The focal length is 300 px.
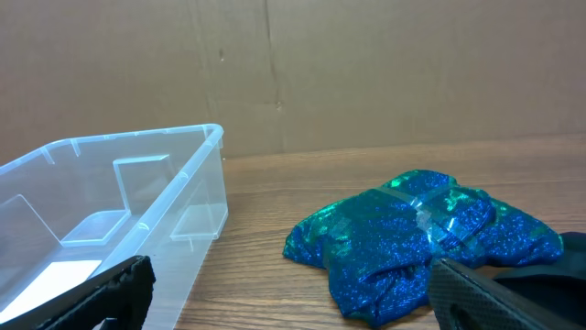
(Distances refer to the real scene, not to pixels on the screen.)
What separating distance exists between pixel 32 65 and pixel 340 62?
25.57 inches

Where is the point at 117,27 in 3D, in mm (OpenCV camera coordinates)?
(-341, -268, 581)

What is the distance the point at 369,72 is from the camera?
0.57 m

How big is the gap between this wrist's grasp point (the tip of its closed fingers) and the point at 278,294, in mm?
243

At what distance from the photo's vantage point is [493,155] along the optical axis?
524 mm

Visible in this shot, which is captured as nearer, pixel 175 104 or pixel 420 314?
pixel 420 314

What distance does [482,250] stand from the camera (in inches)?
11.23

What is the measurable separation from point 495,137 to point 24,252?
803mm

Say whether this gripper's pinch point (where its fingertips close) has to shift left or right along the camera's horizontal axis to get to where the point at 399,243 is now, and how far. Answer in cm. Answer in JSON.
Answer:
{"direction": "right", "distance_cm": 10.5}

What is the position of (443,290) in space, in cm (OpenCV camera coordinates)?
(4.5, 3.7, 8.6)

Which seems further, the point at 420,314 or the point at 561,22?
the point at 561,22

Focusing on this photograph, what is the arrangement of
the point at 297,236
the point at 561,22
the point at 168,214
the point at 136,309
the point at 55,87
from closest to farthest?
1. the point at 136,309
2. the point at 168,214
3. the point at 297,236
4. the point at 561,22
5. the point at 55,87

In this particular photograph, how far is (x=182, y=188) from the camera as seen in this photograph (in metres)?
0.28

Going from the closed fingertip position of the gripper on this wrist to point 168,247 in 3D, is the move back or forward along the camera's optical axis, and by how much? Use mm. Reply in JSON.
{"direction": "forward", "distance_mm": 178}

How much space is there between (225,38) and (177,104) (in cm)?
17.6

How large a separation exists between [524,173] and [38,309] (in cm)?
58.0

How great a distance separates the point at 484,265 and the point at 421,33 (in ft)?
1.35

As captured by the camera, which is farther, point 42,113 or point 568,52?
point 42,113

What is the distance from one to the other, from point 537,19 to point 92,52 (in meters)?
0.84

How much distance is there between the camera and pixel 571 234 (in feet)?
1.02

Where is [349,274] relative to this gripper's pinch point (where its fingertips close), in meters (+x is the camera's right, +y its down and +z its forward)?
(0.056, 0.069, 0.184)

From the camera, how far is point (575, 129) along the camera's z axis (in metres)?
0.57

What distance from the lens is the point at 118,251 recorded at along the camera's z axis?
204mm

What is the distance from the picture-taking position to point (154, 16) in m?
0.57

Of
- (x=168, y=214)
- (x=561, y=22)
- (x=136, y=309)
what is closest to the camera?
(x=136, y=309)

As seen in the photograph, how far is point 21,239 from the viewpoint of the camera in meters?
0.37

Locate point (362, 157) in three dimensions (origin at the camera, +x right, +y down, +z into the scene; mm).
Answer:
(141, -13, 585)
